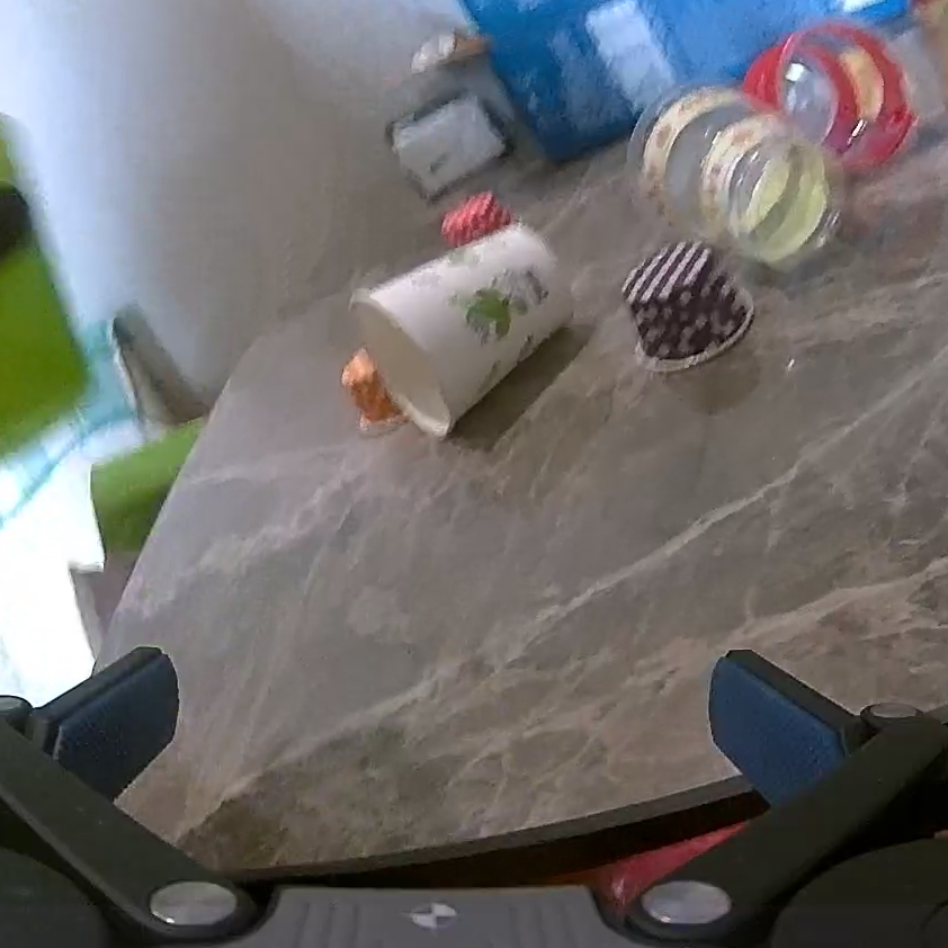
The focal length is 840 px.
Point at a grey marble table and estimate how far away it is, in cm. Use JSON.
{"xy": [849, 473], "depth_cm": 21.8}
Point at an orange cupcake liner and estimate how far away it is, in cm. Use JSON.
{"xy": [367, 383], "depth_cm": 40.2}
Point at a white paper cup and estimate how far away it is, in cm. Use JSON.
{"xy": [461, 327], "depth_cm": 33.8}
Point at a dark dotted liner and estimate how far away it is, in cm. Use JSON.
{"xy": [687, 309], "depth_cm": 29.6}
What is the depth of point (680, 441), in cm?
27.5
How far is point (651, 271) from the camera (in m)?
0.314
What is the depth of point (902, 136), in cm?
32.9
